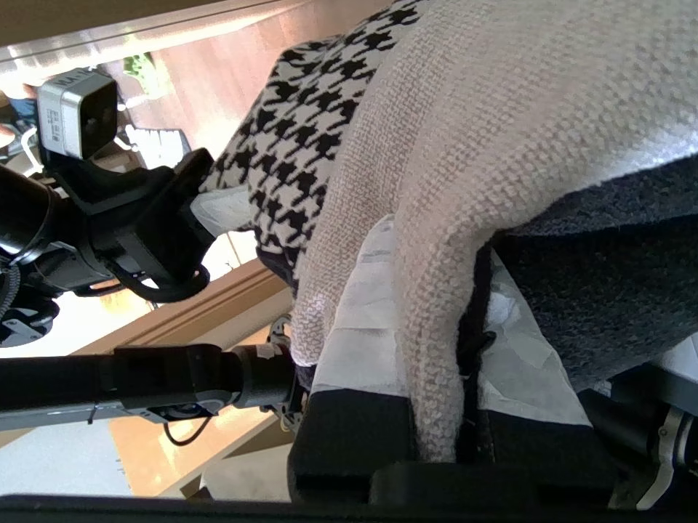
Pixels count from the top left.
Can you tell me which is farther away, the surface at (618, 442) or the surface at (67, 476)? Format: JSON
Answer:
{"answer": "surface at (67, 476)"}
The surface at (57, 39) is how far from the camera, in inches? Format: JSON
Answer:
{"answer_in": 20.4}
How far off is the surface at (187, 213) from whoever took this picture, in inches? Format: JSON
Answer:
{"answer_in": 13.0}
